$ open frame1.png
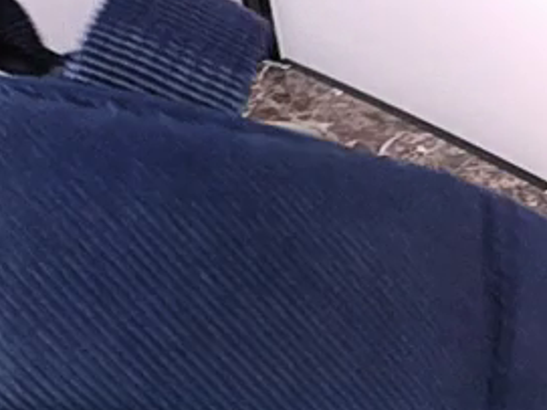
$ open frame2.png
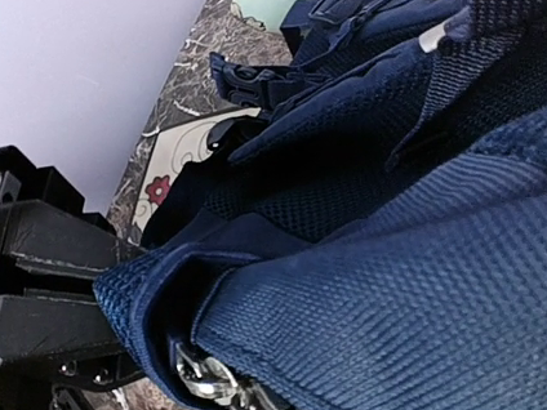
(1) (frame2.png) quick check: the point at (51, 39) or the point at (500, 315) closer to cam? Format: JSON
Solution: {"answer": "point at (500, 315)"}
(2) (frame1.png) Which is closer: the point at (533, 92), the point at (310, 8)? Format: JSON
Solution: {"answer": "point at (533, 92)"}
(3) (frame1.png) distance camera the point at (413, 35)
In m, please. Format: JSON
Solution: {"answer_m": 0.739}
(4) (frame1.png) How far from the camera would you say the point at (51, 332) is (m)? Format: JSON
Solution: {"answer_m": 0.078}
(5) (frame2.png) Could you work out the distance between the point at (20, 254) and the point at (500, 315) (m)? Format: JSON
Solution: {"answer_m": 0.119}
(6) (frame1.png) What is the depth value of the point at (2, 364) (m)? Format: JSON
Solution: {"answer_m": 0.076}
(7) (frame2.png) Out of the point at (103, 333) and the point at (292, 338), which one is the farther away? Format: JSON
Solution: {"answer": "point at (103, 333)"}
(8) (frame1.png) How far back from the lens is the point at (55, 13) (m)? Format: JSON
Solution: {"answer_m": 0.798}
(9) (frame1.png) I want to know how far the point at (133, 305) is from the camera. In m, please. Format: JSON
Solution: {"answer_m": 0.081}
